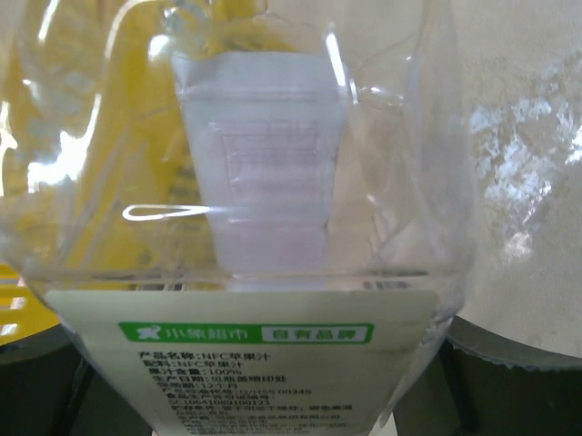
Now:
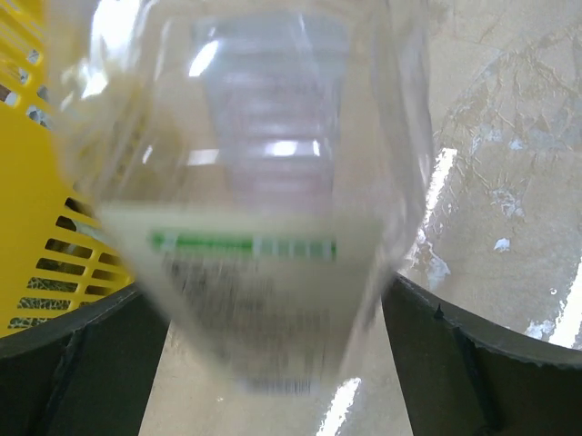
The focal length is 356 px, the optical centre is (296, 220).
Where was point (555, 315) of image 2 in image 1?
out of view
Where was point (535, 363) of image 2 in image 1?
on the gripper
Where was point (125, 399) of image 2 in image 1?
on the gripper
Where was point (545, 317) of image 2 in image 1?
out of view
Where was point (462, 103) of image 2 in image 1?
out of view
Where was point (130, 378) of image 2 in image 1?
on the gripper
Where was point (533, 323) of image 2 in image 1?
out of view
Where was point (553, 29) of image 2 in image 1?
out of view
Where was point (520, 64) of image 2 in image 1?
out of view
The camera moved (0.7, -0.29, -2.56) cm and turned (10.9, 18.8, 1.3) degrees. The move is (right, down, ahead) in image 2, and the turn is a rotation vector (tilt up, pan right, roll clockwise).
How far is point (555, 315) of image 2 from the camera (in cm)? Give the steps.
Match in image 1: out of view, so can't triangulate
Depth by eye ~ 22.3 cm
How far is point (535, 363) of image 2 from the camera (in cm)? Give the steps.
Match in image 1: it moves with the camera, so can't triangulate
Depth by eye ~ 5.8 cm
